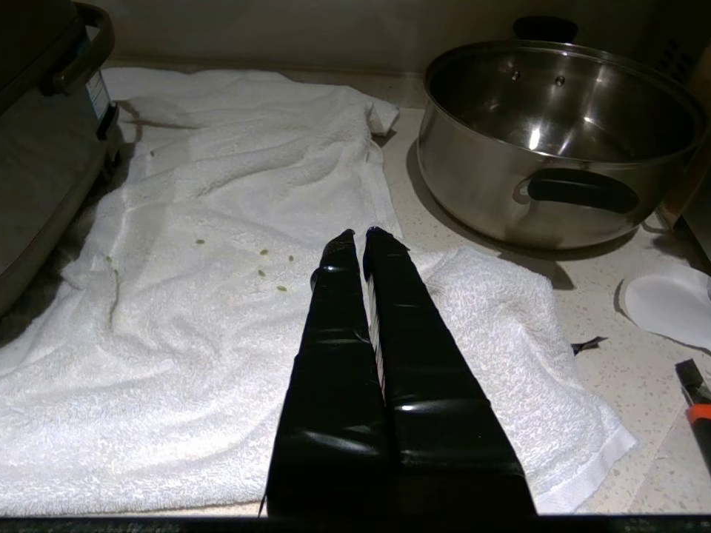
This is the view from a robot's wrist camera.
Q: Depth to the point at column 586, row 437, please. In cm, please.
A: 29.3 cm.
Q: What is the distance between the camera and the point at column 617, row 95? In cm, please.
A: 51.9 cm.
Q: What is the depth value of the point at column 151, row 491? In cm, please.
A: 28.0 cm.
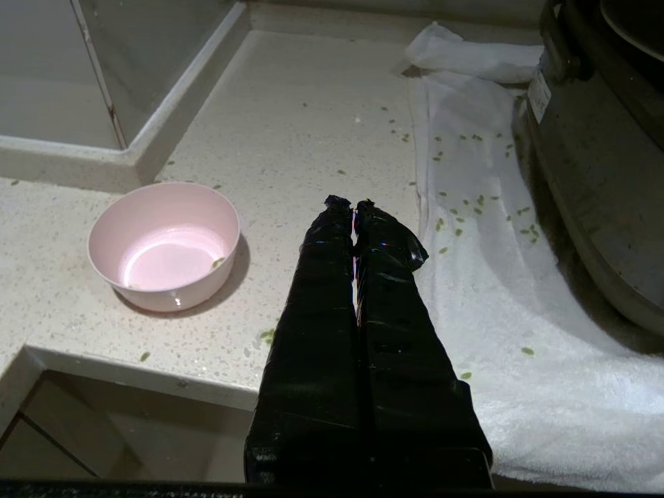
Q: Depth to the point at column 79, row 379, please. In cm, please.
A: 38.2 cm.
Q: What is the distance between the camera and the point at column 465, row 250? In cm, please.
A: 42.3 cm.
Q: What is the depth value of the point at column 35, row 412? In cm, please.
A: 37.1 cm.
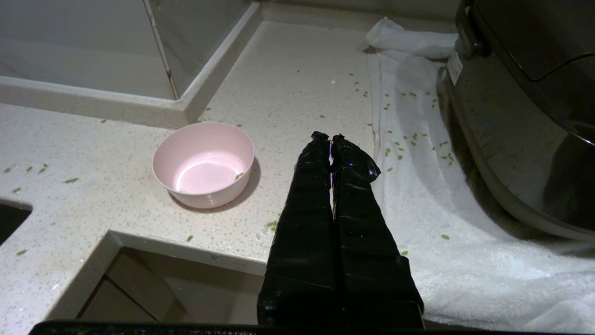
Q: Depth to the point at column 64, row 125, please. In cm, please.
A: 46.8 cm.
Q: What is the distance between the camera and the point at column 283, row 159? In cm, please.
A: 43.0 cm.
Q: What is the depth value of the point at column 447, row 112? In cm, please.
A: 50.6 cm.
